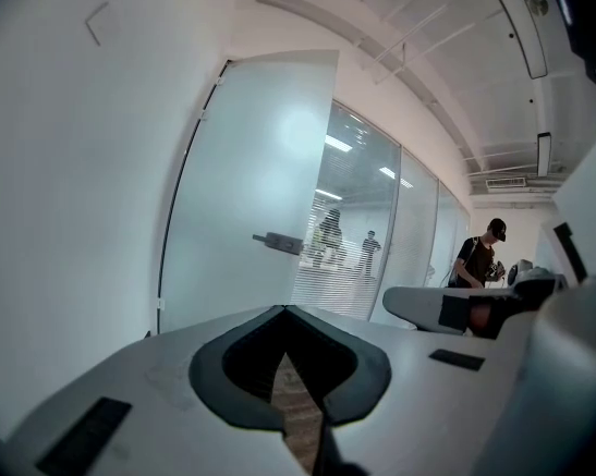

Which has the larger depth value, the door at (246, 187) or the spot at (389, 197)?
spot at (389, 197)
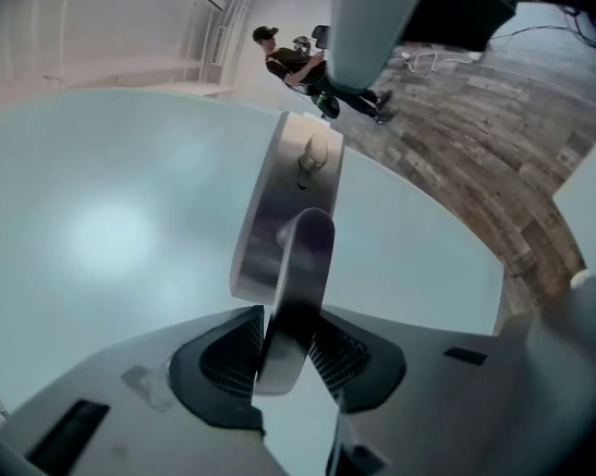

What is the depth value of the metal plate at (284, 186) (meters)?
0.117
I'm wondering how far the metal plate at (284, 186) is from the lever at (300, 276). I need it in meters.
0.068
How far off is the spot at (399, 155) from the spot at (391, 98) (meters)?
0.858
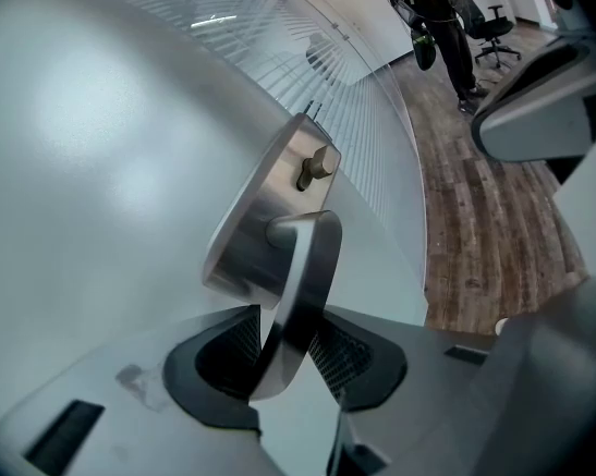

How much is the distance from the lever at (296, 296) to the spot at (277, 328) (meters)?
0.020
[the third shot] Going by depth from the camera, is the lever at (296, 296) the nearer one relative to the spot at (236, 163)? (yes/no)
Yes
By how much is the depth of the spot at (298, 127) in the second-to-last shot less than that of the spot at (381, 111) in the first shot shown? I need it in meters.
1.348
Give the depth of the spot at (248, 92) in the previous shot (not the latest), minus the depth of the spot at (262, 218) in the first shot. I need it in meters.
2.164
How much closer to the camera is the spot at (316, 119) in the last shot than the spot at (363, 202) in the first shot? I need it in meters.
1.197
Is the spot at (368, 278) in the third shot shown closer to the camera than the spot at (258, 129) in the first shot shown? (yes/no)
Yes
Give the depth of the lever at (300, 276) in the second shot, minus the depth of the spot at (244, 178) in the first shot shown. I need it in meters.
-0.734
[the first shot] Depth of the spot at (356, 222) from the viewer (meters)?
1.473
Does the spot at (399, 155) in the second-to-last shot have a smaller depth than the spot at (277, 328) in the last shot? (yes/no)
No
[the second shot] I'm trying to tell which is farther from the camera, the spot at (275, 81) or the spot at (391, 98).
spot at (275, 81)
